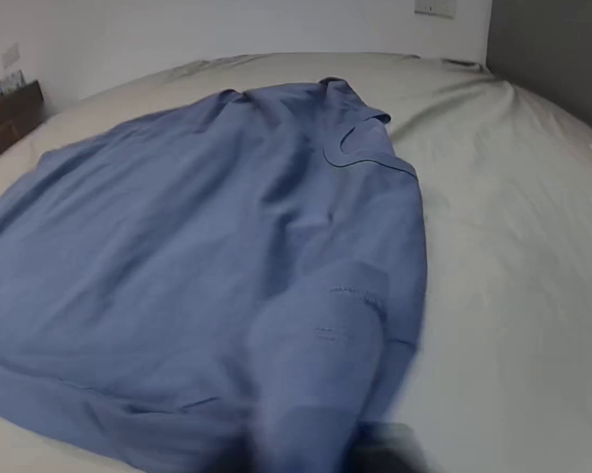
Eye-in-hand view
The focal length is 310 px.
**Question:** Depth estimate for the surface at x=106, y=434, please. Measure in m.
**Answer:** approx. 0.114 m

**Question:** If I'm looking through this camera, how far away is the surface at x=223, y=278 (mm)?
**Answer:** approx. 180 mm

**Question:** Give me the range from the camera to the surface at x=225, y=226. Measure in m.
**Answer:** approx. 0.216 m

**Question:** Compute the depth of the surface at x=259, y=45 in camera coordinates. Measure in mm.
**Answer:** approx. 1181 mm

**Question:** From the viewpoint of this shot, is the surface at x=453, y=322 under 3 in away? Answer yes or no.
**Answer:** no

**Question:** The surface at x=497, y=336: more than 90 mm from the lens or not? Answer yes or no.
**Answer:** yes

